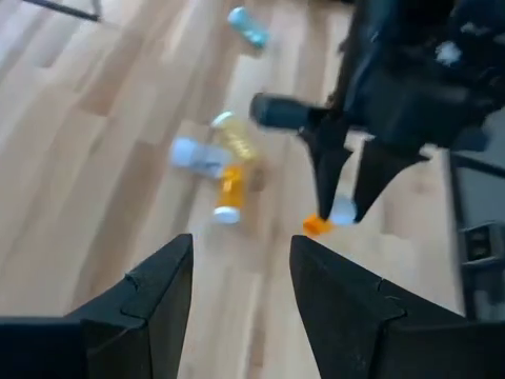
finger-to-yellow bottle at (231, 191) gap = 0.268 meters.
